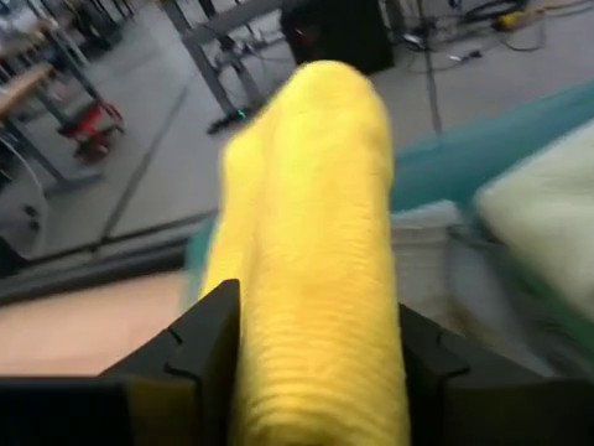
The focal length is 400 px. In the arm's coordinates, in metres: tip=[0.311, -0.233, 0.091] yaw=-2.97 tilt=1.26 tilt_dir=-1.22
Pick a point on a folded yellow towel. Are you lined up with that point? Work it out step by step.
Folded yellow towel: at (316, 236)
Going straight down, the gripper lands at: (288, 293)
Error right in the picture ~ 0.017 m
Error up in the picture ~ -0.009 m (measured in the arm's xy plane; from this camera angle, the point appears above the landing spot)
Picture right, in the arm's axes = (cos(yaw), sin(yaw)) = (cos(-2.97), sin(-2.97)) = (-0.985, -0.171)
Picture up, in the arm's axes = (-sin(yaw), cos(yaw)) = (0.171, -0.985)
Move = error right * picture right + error up * picture up = 0.017 * (-0.985, -0.171) + (-0.009) * (0.171, -0.985) = (-0.018, 0.006) m
Goal = tip + move = (0.311, -0.233) + (-0.018, 0.006) = (0.293, -0.227) m
Length of the move = sqrt((-0.018)**2 + 0.006**2) = 0.019 m
Lined up (within 0.02 m)? 0.019 < 0.02, so yes
